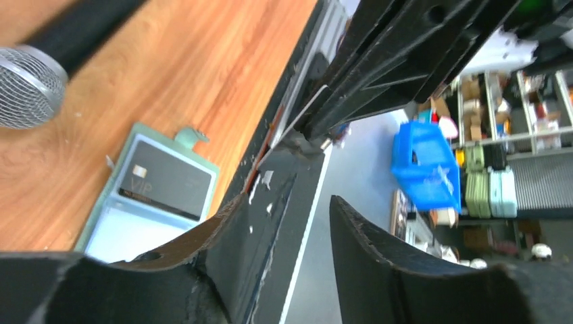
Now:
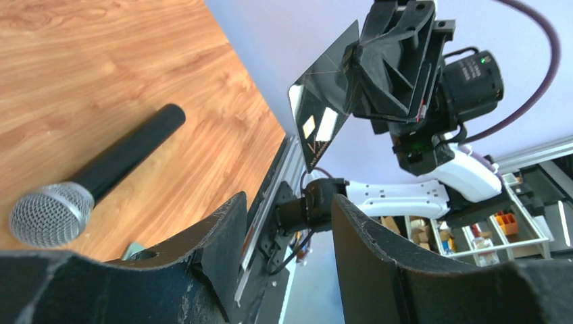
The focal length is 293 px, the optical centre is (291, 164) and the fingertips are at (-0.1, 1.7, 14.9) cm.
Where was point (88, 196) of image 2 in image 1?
[56, 66]
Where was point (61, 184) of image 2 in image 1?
[14, 48]
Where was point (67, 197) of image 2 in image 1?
[24, 66]
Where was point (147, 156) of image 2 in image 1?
[135, 15]
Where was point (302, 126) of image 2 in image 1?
out of view
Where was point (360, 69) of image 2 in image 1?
out of view
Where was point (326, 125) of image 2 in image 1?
out of view
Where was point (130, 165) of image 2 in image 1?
[110, 26]
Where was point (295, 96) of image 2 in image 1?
out of view
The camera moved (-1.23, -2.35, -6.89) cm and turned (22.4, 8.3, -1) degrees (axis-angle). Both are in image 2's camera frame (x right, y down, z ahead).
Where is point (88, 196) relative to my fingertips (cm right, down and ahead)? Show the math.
Match in image 1: (56, 66)
Lens distortion: small
Corrected for the turn = (56, 66) rotated by (-22.4, -8.3, 1) degrees = (-5, 174)
Disparity in x = -5 - 88 = -93 px
Pixels from centre = -5 - 291 = -296 px
Depth = (focal length * move right - pixels from centre * move ahead) / disparity = (293 * (-1.23) - (-296) * (-6.89)) / (-93) = (-360.39 - 2039.44) / (-93) = -2399.83 / (-93) = 25.8 cm
Right of the camera: about -18.1 cm
Down from the camera: about 2.8 cm
Offset = (right, down, depth) - fingertips = (-18.1, 2.8, 25.8) - (-0.1, 1.7, 14.9) = (-18.0, 1.1, 10.9) cm
Between the fingers? no
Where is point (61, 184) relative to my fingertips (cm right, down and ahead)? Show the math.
Match in image 1: (14, 48)
Lens distortion: small
Corrected for the turn = (14, 48) rotated by (-22.4, -8.3, 1) degrees = (-49, 155)
Disparity in x = -49 - 61 = -110 px
Pixels from centre = -49 - 291 = -340 px
Depth = (focal length * move right - pixels from centre * move ahead) / disparity = (293 * (-1.23) - (-340) * (-6.89)) / (-110) = (-360.39 - 2342.6) / (-110) = -2702.99 / (-110) = 24.6 cm
Right of the camera: about -19.6 cm
Down from the camera: about 1.7 cm
Offset = (right, down, depth) - fingertips = (-19.6, 1.7, 24.6) - (-0.1, 1.7, 14.9) = (-19.5, 0.0, 9.7) cm
Between the fingers? no
